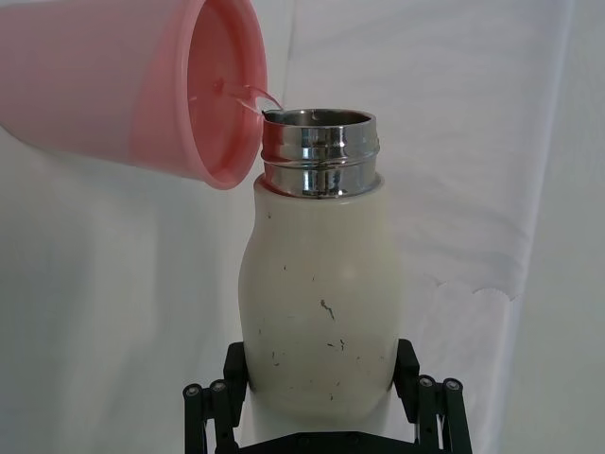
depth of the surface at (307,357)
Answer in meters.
0.133 m
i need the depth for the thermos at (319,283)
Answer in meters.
0.123 m
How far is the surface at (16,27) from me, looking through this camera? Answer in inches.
4.6 in
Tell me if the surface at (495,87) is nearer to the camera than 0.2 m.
no
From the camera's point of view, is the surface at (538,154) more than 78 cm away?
no
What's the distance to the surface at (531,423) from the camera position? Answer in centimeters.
43.3 cm
